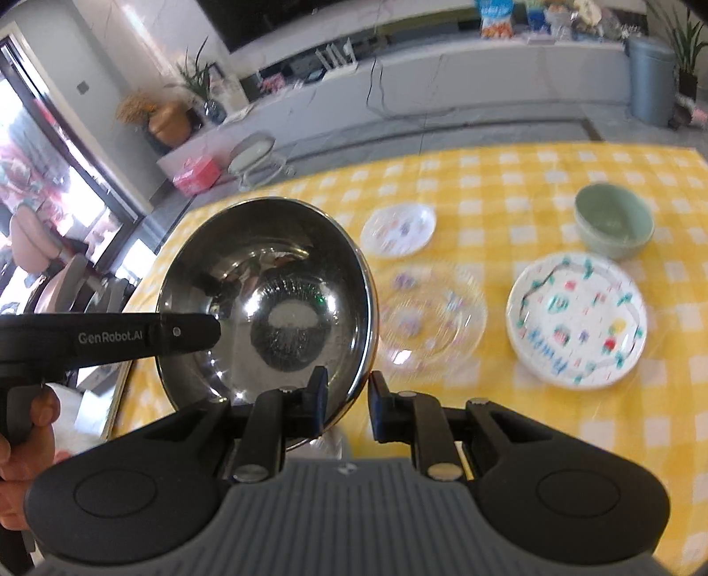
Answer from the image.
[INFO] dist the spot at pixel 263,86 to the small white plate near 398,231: 75.2 in.
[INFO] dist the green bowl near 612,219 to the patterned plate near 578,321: 5.4 in.
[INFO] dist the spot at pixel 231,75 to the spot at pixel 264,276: 85.1 in.
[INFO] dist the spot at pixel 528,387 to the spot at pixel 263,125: 76.6 in.
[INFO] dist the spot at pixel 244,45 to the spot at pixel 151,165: 53.5 in.
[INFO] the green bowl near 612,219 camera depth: 10.7 in.
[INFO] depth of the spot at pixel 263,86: 68.1 in.
